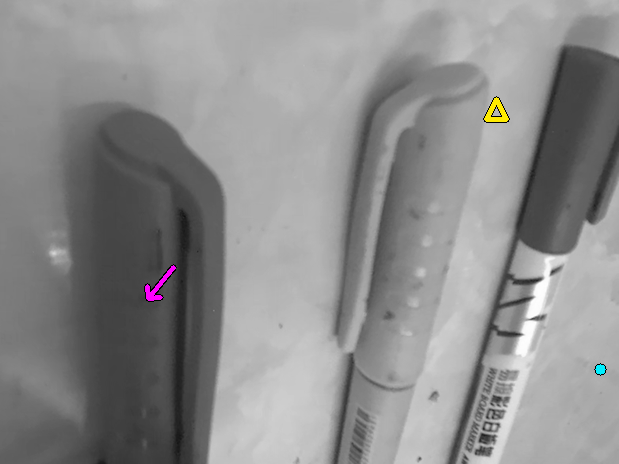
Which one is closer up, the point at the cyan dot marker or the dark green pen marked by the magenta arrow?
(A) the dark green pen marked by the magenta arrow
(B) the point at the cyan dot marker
A

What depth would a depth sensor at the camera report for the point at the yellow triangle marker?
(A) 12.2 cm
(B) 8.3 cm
A

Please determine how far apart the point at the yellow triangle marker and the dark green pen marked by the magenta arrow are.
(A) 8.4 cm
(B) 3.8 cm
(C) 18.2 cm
A

